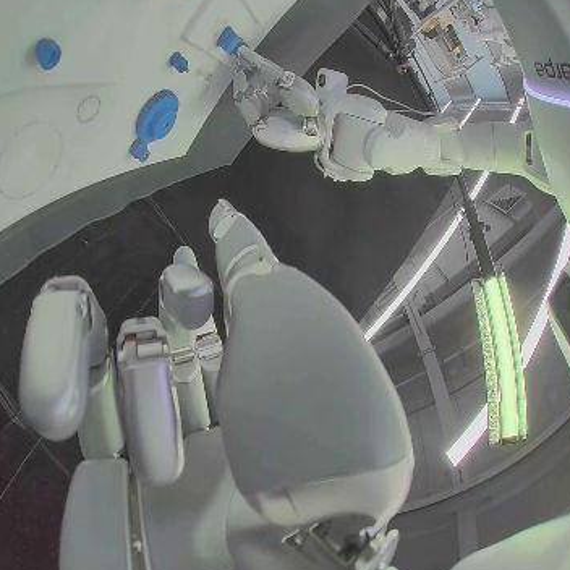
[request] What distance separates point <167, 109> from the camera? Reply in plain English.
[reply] The distance from the camera to point <167, 109> is 7.9 inches.
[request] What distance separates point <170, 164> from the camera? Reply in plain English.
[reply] The distance from the camera to point <170, 164> is 14.1 inches.
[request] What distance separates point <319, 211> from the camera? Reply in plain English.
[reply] The distance from the camera to point <319, 211> is 46.1 inches.
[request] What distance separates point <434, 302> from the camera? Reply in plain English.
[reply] The distance from the camera to point <434, 302> is 113.9 inches.
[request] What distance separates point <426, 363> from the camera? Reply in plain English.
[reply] The distance from the camera to point <426, 363> is 87.6 inches.
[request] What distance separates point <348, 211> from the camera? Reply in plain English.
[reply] The distance from the camera to point <348, 211> is 47.6 inches.
